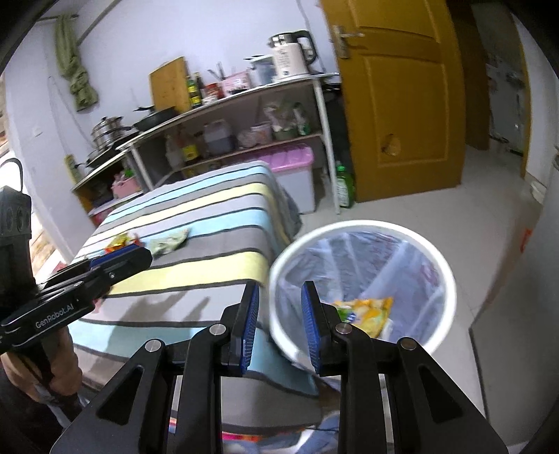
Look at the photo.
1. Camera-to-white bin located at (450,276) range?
I'd estimate 19.6 centimetres.
